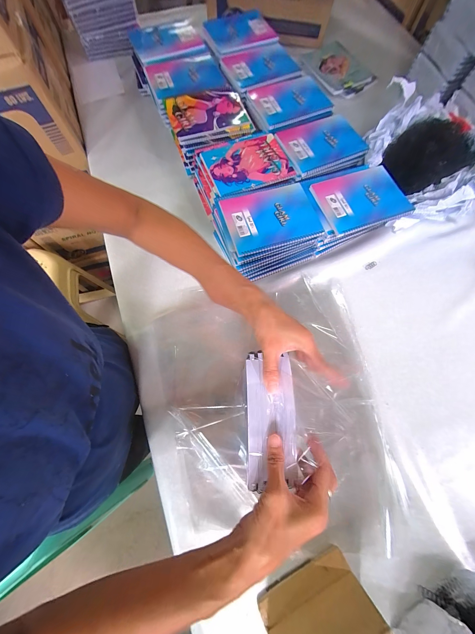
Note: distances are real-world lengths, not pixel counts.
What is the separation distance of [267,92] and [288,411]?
0.85 meters

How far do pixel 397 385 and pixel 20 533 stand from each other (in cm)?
60.0

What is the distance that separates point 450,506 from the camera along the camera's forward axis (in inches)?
16.85

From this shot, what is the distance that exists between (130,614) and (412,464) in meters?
0.49

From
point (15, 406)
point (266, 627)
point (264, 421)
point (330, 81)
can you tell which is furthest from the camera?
point (330, 81)

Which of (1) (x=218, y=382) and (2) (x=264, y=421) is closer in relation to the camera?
(2) (x=264, y=421)

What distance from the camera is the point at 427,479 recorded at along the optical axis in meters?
0.44

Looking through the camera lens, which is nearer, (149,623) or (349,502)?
(149,623)

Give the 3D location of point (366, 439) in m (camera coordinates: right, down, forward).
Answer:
(0.253, 0.238, 0.457)

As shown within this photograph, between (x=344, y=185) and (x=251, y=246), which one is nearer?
(x=251, y=246)

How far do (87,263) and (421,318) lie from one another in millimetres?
1227

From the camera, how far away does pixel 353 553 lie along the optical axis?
402 millimetres

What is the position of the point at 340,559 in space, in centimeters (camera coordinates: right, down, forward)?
(17.3, 40.8, 39.5)

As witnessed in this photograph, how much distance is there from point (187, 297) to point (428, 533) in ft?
2.08

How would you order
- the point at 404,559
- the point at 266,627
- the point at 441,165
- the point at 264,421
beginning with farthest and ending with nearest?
the point at 441,165 > the point at 404,559 > the point at 266,627 > the point at 264,421

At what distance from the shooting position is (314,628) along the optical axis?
332 millimetres

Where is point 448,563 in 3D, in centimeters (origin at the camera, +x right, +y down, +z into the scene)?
(35.7, 41.7, 39.7)

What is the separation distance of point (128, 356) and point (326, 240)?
517 mm

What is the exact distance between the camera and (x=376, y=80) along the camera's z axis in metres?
0.82

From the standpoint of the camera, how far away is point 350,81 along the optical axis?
2.554ft

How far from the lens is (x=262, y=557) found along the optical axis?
0.685 ft

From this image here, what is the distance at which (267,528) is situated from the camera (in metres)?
0.22

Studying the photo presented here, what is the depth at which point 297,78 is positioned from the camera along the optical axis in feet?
2.33
